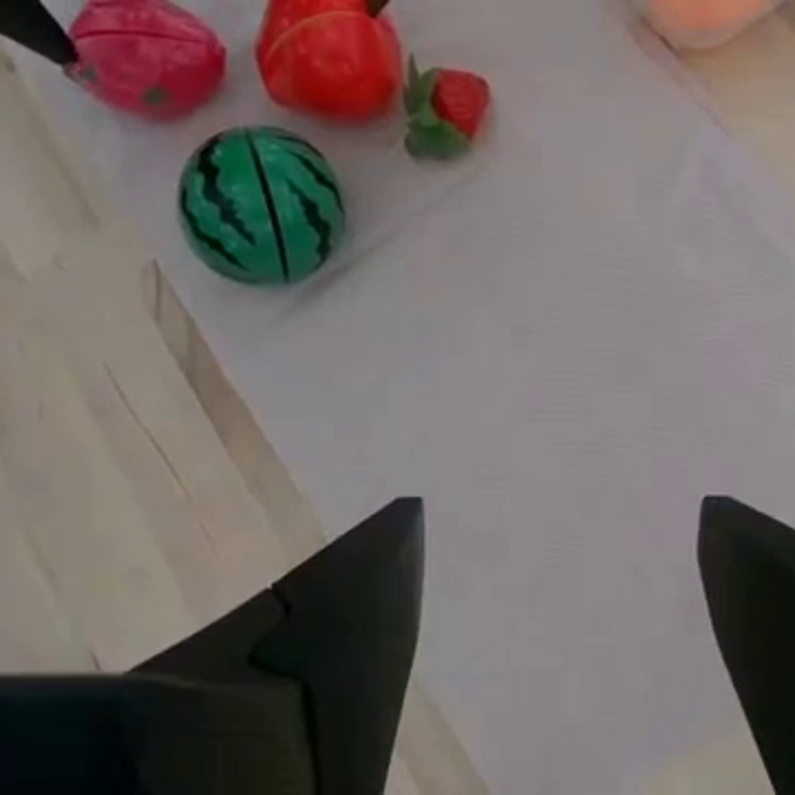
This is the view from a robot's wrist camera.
How far is the small strawberry from the end effector fingertips?
(A) 143 mm
(B) 231 mm
=> (B) 231 mm
For the toy watermelon at <261, 199>, what's the left/right correction for the gripper?
(A) right 99 mm
(B) left 99 mm
=> (B) left 99 mm
In this camera frame, is the toy watermelon at <261, 199> above or below where the gripper is pointing, i.e. should it move up or down?
(A) up
(B) down
=> (A) up
